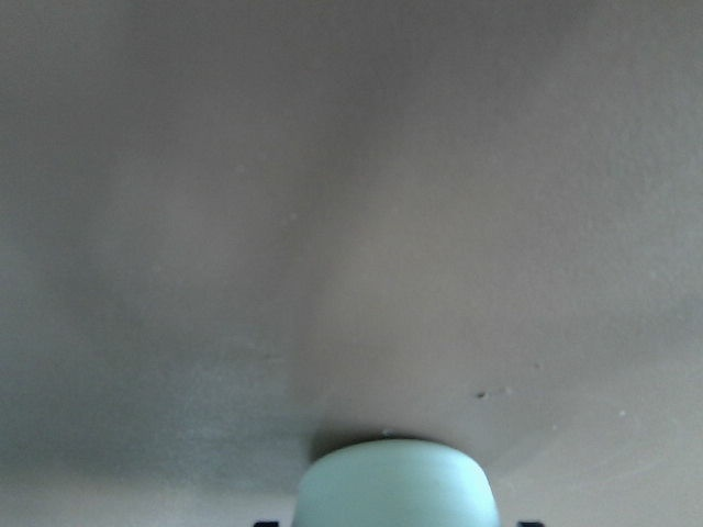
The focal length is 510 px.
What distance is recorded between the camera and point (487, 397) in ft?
0.439

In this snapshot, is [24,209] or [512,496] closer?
[24,209]

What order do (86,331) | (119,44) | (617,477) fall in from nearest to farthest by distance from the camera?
(119,44) < (86,331) < (617,477)

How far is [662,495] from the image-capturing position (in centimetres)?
18.5

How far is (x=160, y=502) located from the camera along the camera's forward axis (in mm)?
181

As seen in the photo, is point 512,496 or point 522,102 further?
point 512,496

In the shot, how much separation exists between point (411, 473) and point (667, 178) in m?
0.094

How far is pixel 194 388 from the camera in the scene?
128 millimetres

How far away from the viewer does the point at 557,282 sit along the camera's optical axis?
103mm

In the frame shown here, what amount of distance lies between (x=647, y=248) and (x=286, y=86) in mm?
73

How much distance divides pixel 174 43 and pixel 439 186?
4.5cm

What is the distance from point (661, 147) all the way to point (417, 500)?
3.84 inches

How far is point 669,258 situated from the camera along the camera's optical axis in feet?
0.322

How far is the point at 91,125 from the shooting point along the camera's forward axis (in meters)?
0.076

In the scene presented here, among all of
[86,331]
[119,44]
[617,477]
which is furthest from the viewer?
[617,477]

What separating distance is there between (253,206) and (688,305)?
0.306 ft

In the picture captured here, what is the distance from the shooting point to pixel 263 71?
7.1 cm

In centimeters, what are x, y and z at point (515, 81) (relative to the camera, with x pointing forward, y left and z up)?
(7.2, -2.3, 2.6)

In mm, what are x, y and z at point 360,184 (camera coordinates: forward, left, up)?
(85, -1, 13)

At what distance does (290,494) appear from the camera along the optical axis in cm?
17.8

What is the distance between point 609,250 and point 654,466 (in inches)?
4.34

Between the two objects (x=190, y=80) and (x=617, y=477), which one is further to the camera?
(x=617, y=477)

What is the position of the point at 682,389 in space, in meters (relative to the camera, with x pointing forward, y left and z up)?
(0.133, -0.087, -0.033)
